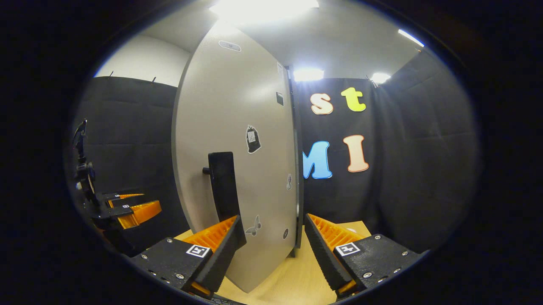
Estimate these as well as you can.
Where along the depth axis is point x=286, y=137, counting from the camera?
35.6 centimeters
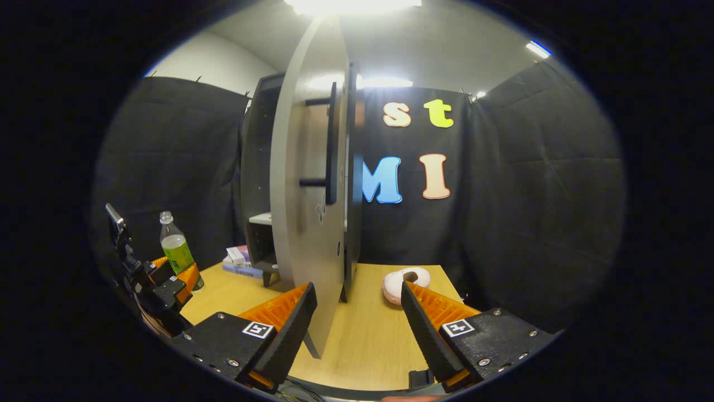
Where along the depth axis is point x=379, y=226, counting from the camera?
90.0 centimeters
